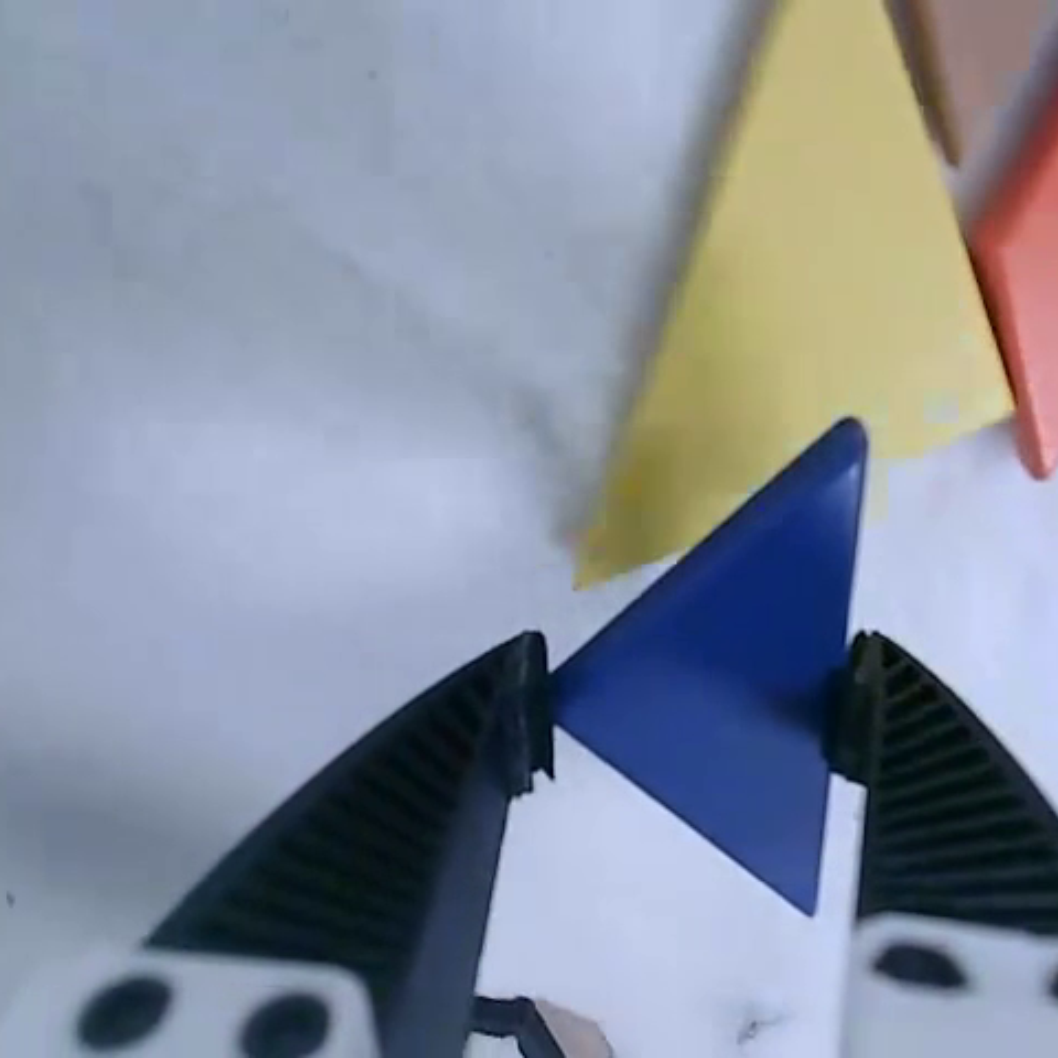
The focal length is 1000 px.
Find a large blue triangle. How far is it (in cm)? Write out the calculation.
Location: (697, 693)
Opposite edges: (594, 639), (839, 668)
Apparent size = √((839 − 594)² + (668 − 639)²) = 247 px
Actual size ≈ 2.9 cm
Distance from the camera = focal length × actual size / apparent size = 1000 × 2.9 / 247 = 11.7 cm
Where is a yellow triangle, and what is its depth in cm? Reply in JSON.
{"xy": [823, 307], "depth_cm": 13.5}
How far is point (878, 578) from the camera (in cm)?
16.4
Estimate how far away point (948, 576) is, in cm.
16.3
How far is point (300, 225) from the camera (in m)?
0.14
